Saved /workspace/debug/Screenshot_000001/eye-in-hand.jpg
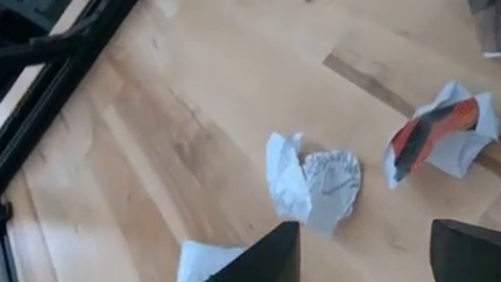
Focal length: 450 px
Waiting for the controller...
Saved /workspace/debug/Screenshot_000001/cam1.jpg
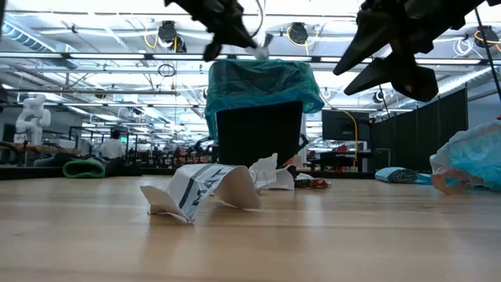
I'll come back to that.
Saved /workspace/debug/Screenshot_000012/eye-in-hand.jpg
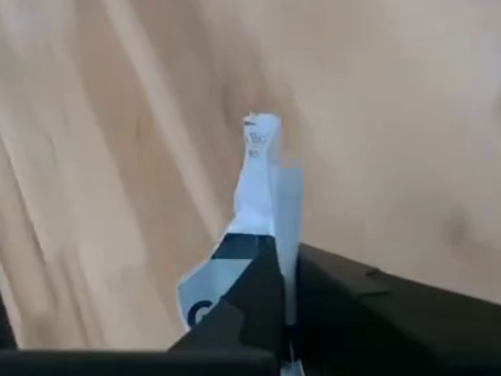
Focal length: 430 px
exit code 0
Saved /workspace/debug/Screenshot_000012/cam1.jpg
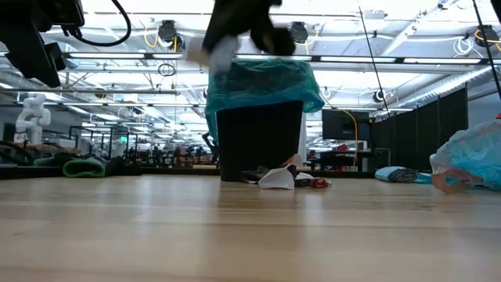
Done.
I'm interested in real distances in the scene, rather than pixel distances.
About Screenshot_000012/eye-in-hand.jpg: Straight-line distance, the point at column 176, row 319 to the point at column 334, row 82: 7.1 in.
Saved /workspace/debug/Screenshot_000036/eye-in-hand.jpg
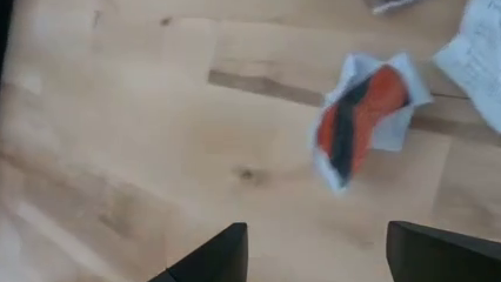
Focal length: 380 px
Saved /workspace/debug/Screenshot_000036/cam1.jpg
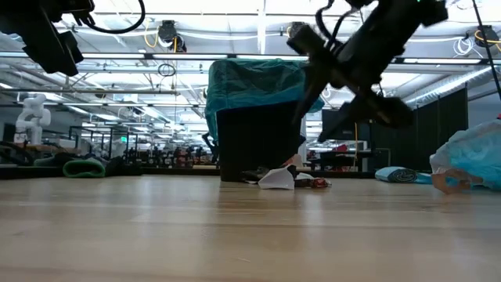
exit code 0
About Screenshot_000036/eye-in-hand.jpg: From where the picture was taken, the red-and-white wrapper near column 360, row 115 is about 6.5 in away.
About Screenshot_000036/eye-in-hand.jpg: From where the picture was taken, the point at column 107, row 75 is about 13.6 in away.
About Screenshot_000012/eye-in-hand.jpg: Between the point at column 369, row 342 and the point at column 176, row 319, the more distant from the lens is the point at column 176, row 319.
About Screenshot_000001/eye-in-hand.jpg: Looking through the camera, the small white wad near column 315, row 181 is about 10.4 in away.
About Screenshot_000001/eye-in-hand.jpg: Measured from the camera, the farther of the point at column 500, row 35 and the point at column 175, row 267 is the point at column 175, row 267.
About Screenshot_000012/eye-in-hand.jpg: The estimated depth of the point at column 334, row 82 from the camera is 10.0 in.
